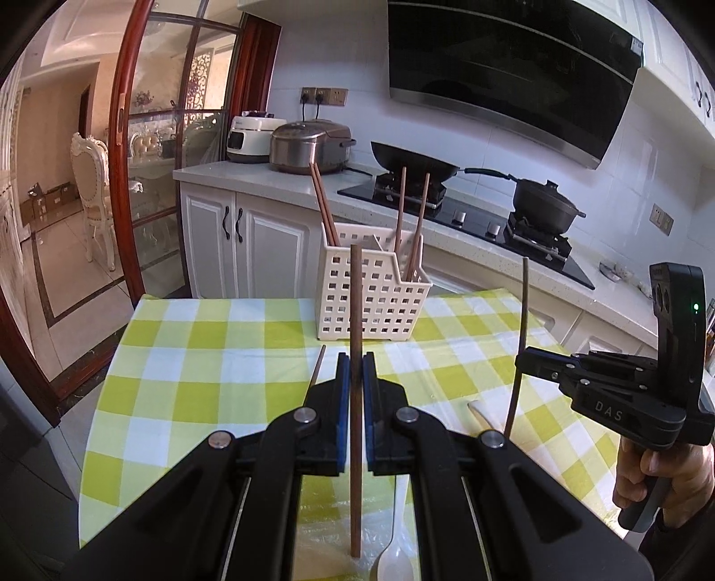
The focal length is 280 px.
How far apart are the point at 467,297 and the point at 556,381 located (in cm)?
42.8

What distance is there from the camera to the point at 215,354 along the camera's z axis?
1.069 ft

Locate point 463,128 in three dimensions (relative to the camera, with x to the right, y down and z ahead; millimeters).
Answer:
(444, -688, 938)

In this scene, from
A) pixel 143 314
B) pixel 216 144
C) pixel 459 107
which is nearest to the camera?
pixel 143 314

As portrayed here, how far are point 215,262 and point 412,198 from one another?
2.671ft

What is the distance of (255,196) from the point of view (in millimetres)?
806

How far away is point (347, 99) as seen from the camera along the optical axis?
3.468ft

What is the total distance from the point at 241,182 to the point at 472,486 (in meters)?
0.93

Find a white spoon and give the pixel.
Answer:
(393, 559)

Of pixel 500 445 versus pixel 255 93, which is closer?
pixel 500 445

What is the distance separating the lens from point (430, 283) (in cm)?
35.9

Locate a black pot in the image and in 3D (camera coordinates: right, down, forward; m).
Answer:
[543, 201], at (0.550, -0.272, 0.642)

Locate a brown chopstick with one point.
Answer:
(355,313)

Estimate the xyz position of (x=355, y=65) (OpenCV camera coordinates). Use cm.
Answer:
(-0.6, -106.4, 95.9)

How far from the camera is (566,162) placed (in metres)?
0.81

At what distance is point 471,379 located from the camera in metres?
0.37

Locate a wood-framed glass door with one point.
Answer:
(130, 134)

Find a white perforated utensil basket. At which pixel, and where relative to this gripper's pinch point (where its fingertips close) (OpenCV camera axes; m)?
(371, 291), offset (0.019, -0.039, 0.218)

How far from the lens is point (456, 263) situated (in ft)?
2.12

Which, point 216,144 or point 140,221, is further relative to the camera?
point 216,144

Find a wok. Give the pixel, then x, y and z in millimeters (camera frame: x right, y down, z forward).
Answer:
(411, 161), at (164, -396, 745)

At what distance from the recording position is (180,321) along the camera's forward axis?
0.36 meters

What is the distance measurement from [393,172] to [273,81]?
1016mm
